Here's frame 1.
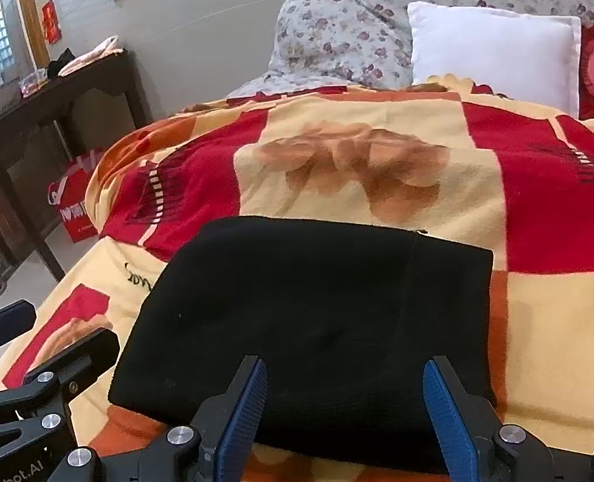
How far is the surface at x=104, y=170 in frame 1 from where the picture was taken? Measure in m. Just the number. 0.618
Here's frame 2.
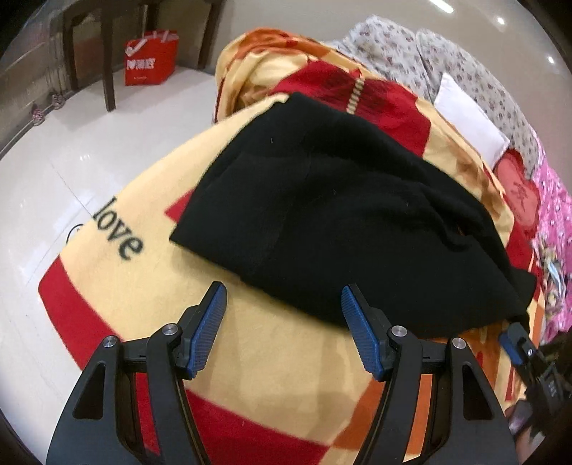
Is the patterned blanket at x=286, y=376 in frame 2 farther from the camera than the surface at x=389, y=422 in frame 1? no
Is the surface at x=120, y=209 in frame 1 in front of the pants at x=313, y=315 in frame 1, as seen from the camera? no
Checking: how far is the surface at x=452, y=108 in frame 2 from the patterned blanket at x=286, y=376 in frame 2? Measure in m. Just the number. 0.922
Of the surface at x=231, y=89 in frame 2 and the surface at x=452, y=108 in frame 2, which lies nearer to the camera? surface at x=231, y=89 in frame 2
